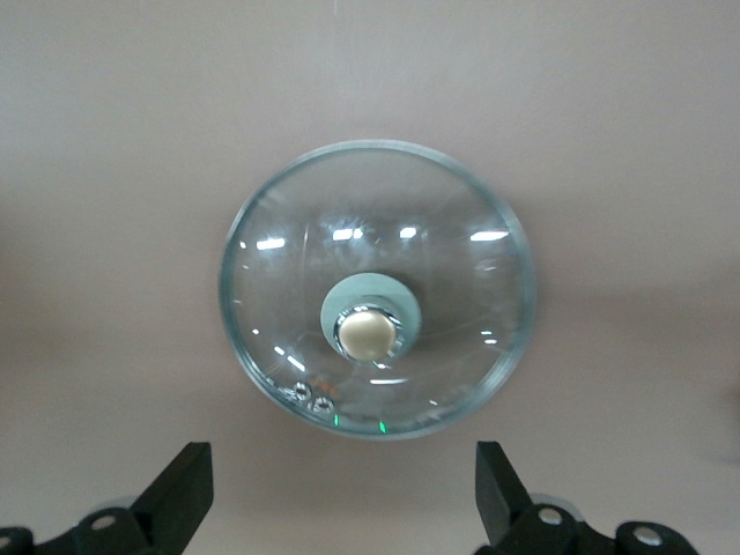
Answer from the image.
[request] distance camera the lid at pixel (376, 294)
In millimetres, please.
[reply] 298
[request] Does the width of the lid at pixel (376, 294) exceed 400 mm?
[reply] No
